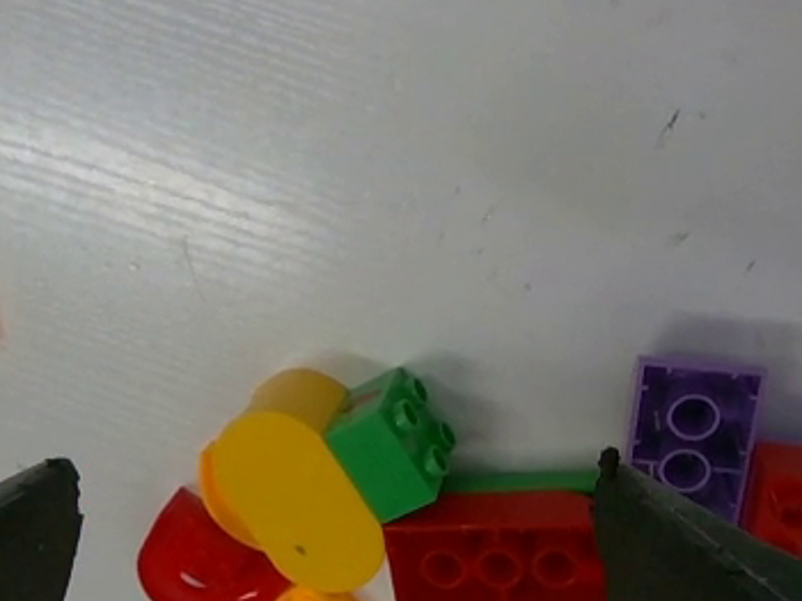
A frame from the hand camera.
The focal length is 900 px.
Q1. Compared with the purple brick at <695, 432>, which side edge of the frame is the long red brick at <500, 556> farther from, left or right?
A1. right

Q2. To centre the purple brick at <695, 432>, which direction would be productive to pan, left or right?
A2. right

